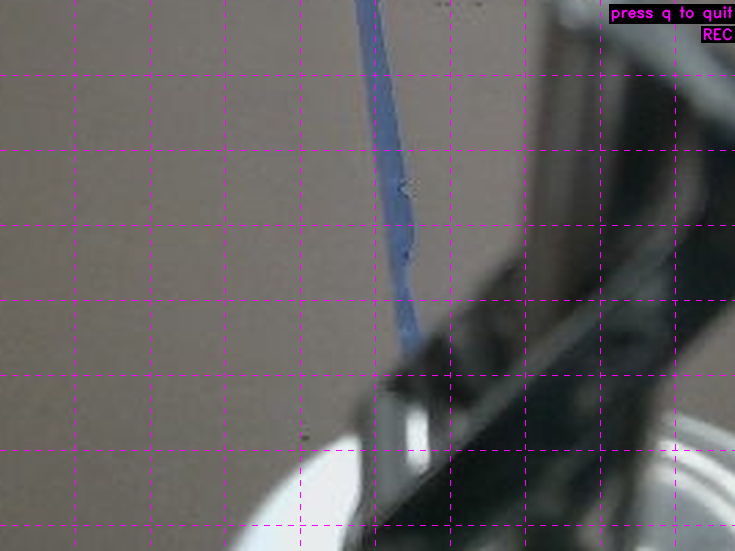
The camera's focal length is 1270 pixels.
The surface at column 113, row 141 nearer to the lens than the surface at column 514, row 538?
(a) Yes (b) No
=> b
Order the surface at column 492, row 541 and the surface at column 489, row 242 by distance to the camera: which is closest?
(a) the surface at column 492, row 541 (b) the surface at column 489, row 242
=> a
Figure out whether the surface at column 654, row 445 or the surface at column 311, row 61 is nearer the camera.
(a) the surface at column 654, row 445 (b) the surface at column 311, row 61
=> a
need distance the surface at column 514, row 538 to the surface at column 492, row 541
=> 0.003 m
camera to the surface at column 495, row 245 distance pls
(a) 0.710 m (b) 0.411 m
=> b
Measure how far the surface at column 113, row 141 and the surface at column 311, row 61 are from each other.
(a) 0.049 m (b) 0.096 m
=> b
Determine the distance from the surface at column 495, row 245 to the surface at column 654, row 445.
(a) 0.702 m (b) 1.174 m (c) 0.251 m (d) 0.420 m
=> c
